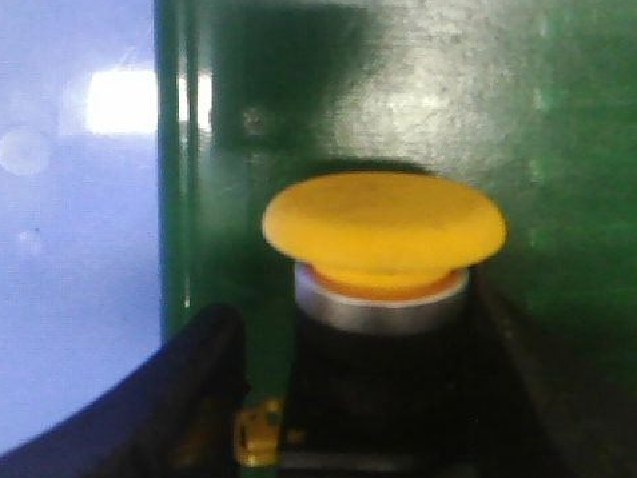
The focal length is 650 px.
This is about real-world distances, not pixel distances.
Input: For the log: distance between the spot at pixel <286, 116> and the spot at pixel <594, 330>?
Output: 8.4 centimetres
Input: What's the camera's distance to the spot at pixel <286, 116>?
Output: 13.6 centimetres
Input: Quick one: depth of the spot at pixel <351, 327>?
Output: 10.6 centimetres
Input: Guess how far the spot at pixel <88, 130> is from the lens.
Output: 20.2 centimetres
Input: The spot at pixel <98, 94> vs the spot at pixel <462, 343>: how much deeper into the scene is the first?
Output: 8.6 centimetres
Input: What's the camera's distance to the spot at pixel <594, 330>?
Output: 14.7 centimetres
